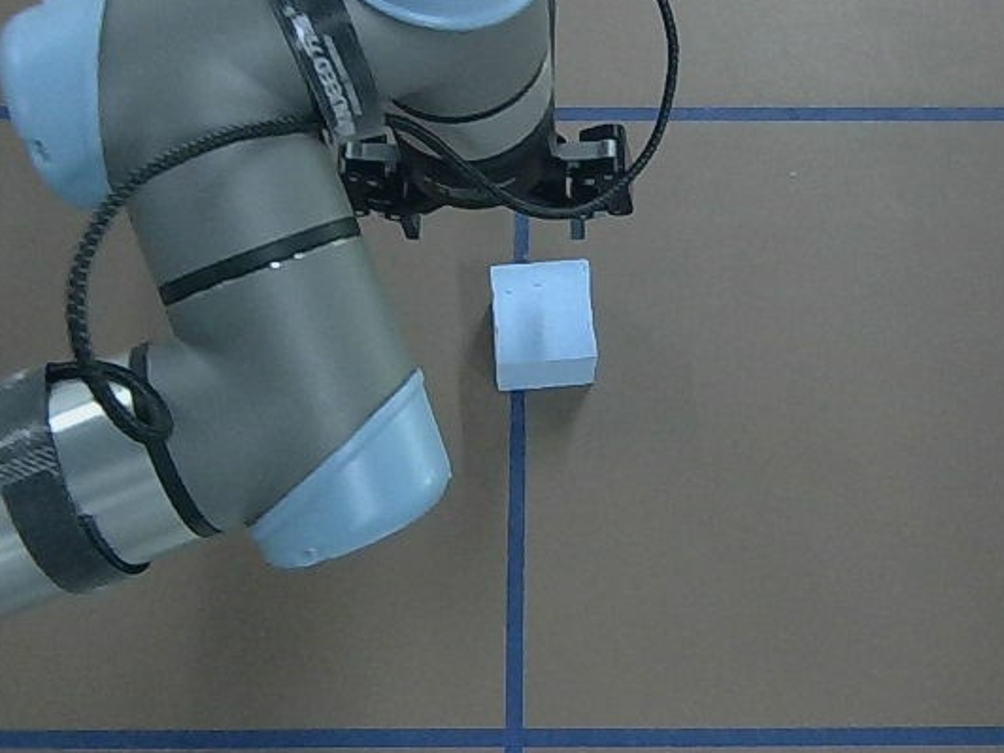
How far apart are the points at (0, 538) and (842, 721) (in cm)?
50.5
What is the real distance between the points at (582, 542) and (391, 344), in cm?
36.4
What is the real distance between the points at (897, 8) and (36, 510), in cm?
69.6
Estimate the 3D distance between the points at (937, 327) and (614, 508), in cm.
24.2
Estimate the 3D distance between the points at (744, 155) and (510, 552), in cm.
30.8
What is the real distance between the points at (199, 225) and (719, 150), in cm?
50.7
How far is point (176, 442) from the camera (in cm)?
44.5
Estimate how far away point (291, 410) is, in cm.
45.0
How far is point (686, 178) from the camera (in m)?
0.89
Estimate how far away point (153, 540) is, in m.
0.46
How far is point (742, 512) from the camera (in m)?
0.80
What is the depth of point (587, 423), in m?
0.82
